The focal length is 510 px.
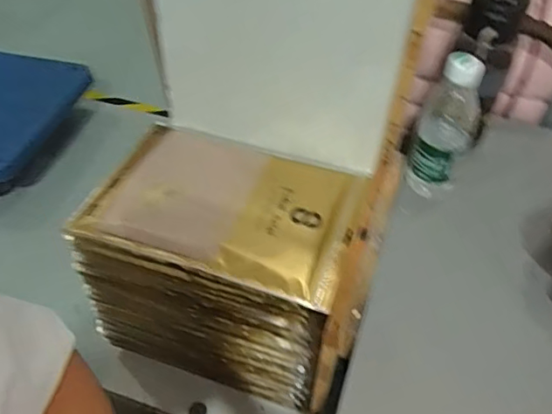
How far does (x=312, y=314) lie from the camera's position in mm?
619

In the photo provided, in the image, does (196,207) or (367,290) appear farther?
(196,207)

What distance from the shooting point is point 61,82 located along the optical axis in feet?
5.26

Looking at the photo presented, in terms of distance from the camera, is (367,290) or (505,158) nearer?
(367,290)

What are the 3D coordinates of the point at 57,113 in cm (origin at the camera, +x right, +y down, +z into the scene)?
(-58.5, -25.1, 141.7)

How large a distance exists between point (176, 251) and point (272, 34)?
338mm

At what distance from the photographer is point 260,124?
2.693 feet

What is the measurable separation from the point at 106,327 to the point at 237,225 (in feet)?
1.04

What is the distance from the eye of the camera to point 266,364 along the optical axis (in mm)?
744

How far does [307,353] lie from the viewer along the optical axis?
0.69m

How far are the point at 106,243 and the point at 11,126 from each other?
95.7cm

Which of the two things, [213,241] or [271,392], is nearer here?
[213,241]

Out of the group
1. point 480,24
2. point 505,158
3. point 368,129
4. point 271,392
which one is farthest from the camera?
point 271,392

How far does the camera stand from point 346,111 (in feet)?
2.38

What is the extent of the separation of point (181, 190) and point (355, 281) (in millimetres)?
300

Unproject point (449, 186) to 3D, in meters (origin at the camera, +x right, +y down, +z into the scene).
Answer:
(0.214, -0.025, 0.623)

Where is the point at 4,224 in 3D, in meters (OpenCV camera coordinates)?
(-0.766, 0.048, 1.509)

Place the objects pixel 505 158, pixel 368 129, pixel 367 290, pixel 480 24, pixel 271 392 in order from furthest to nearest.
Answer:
pixel 271 392 → pixel 368 129 → pixel 505 158 → pixel 480 24 → pixel 367 290

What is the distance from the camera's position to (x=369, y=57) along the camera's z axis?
0.67m

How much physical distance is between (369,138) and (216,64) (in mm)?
267

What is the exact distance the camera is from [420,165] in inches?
23.72

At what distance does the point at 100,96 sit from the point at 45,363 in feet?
5.63

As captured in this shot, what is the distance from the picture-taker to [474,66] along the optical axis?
519 mm
